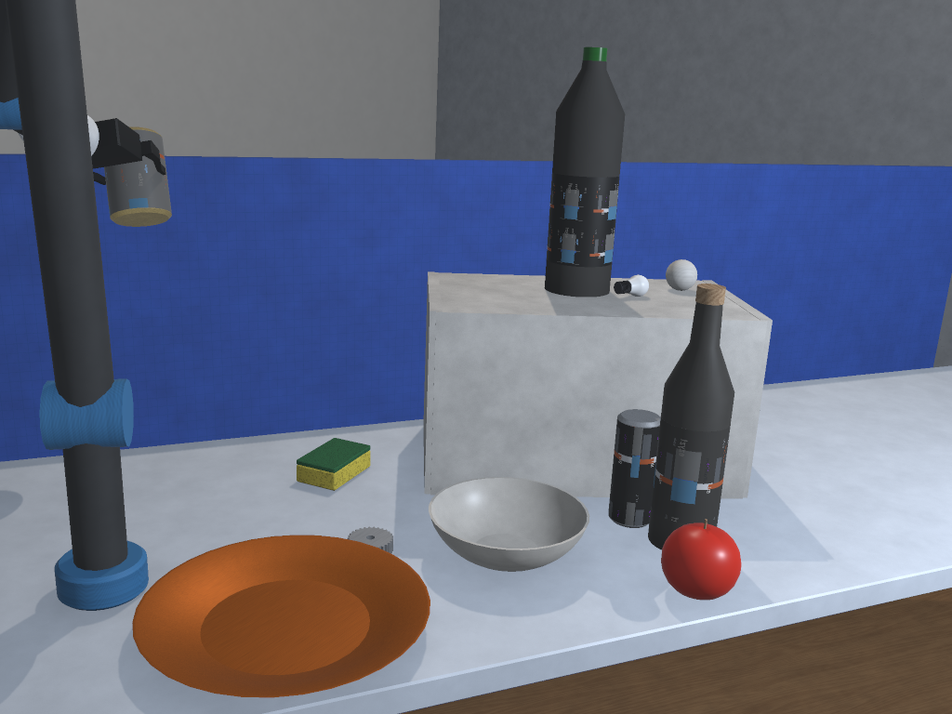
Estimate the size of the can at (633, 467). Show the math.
Actual size ≈ 14.0 cm
Edges: (627, 526), (639, 409)
Size in the image = √((639 - 627)² + (526 - 409)²) = 118 px
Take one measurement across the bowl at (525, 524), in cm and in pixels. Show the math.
Actual size ≈ 17.0 cm
Edges: (433, 524), (588, 524)
Size in the image = 588 - 433 = 155 px
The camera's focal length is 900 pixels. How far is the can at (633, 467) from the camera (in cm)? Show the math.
Depth = focal length · actual size / size in the image = 900 · 14.0 / 118 = 106.8 cm
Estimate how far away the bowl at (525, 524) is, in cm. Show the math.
Depth = focal length · actual size / size in the image = 900 · 17.0 / 155 = 98.7 cm
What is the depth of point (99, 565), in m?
0.856
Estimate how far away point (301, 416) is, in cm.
141.9
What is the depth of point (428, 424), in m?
1.104
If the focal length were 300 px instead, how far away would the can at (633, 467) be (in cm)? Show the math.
Depth = focal length · actual size / size in the image = 300 · 14.0 / 118 = 35.6 cm
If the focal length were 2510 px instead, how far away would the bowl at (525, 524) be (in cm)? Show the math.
Depth = focal length · actual size / size in the image = 2510 · 17.0 / 155 = 275.3 cm
